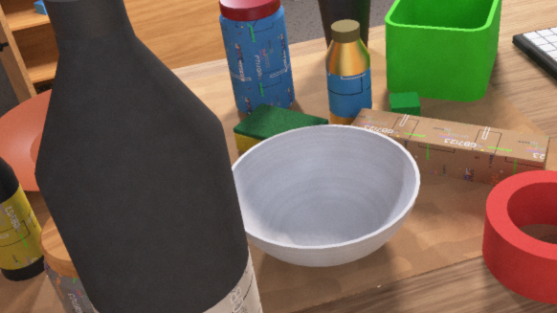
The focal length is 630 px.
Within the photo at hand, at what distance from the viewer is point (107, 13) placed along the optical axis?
0.254 m

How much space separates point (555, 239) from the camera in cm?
53.2

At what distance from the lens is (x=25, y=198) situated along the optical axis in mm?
557

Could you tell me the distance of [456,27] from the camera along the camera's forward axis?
83.9cm

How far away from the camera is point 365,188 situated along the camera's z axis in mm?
599

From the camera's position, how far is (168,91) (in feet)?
0.911

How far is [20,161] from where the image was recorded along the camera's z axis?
2.369 feet

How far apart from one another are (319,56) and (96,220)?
621 mm

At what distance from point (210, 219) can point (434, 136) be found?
37.1 centimetres

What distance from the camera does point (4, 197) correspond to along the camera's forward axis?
0.532m

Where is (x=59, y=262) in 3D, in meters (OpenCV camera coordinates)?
(-0.132, 0.065, 0.393)

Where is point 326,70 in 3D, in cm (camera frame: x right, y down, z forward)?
(5.3, -9.4, 68.4)

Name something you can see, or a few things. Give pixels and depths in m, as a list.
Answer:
- bottle (347, 73): 0.666 m
- bin (439, 49): 0.698 m
- jar (256, 48): 0.691 m
